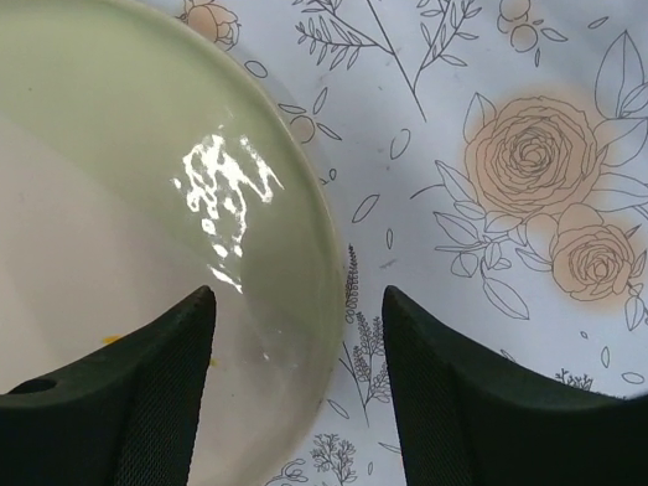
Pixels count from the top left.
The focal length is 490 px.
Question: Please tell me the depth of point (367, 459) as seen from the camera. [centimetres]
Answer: 19.3

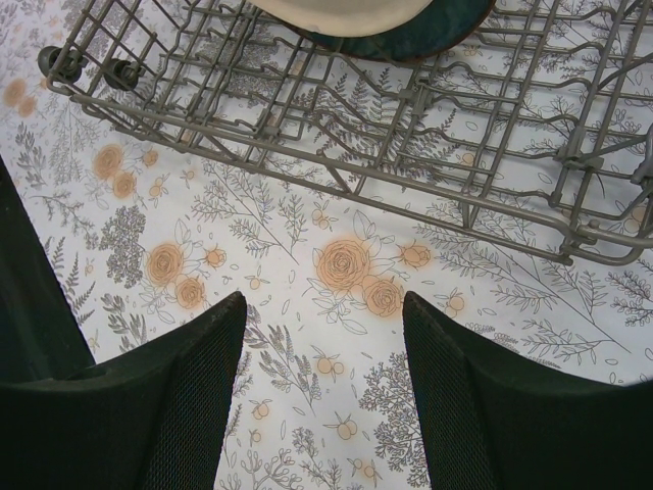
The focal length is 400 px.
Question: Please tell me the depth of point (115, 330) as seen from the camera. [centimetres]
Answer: 36.9

